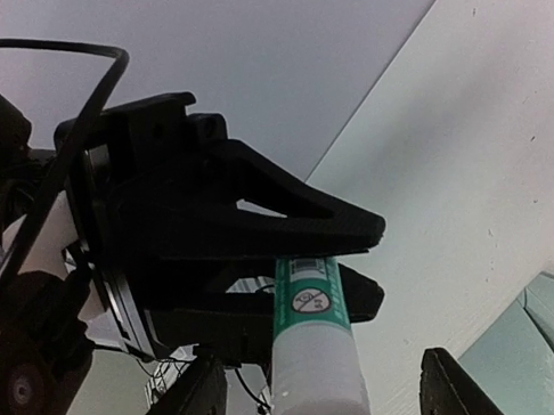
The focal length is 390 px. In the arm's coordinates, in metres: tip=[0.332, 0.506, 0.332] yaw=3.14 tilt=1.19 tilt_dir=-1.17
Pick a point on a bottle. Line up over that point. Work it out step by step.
Bottle: at (322, 408)
Going straight down, the gripper lands at: (322, 372)
Error right in the picture ≈ 0.016 m
Error up in the picture ≈ -0.009 m
Picture right, in the arm's axes = (cos(yaw), sin(yaw)) = (cos(3.14), sin(3.14)) = (-1.000, 0.002)
Picture up, in the arm's axes = (-sin(yaw), cos(yaw)) = (-0.002, -1.000)
Move = error right × picture right + error up × picture up = 0.016 × (-1.000, 0.002) + (-0.009) × (-0.002, -1.000) = (-0.016, 0.009) m
New position = tip + move = (0.332, 0.506) + (-0.016, 0.009) = (0.316, 0.515) m
Distance to move = √((-0.016)² + 0.009²) = 0.018 m
Lined up to begin with (within 0.02 m)? 0.018 < 0.02, so yes
